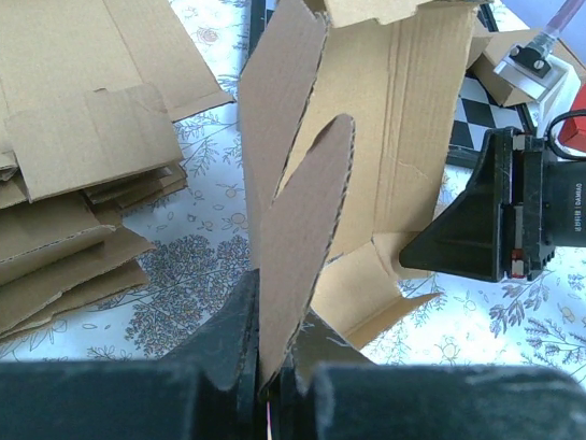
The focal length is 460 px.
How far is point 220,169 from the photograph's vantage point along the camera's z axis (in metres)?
0.386

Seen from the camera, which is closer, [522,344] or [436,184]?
[436,184]

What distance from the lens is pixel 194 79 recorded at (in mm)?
326

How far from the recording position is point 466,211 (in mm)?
318

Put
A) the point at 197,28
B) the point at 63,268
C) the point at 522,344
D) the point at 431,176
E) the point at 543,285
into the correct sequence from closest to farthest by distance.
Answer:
1. the point at 63,268
2. the point at 431,176
3. the point at 522,344
4. the point at 543,285
5. the point at 197,28

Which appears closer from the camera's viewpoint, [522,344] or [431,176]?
[431,176]

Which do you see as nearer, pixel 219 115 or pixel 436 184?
pixel 436 184

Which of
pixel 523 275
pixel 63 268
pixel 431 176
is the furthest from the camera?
pixel 431 176

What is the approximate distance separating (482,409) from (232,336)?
6.3cm

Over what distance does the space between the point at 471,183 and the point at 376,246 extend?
0.283 ft

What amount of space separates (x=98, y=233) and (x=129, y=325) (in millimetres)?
81

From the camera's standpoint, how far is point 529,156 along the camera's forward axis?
28.7 cm

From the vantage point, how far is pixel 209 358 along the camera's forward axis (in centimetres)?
7.7

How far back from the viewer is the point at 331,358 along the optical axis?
0.256 ft

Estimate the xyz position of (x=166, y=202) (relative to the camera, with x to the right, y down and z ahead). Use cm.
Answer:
(-9.9, -1.3, 35.6)

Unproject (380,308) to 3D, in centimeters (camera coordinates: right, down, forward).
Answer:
(6.7, 6.8, 35.9)

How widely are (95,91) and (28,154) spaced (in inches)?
2.02

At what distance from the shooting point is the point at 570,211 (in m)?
0.286

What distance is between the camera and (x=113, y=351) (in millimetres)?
291

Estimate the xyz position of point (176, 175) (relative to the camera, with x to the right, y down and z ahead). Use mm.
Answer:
(-87, -33, 342)

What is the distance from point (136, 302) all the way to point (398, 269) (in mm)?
201

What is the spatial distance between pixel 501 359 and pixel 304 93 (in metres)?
0.339

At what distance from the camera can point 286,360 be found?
0.253 feet
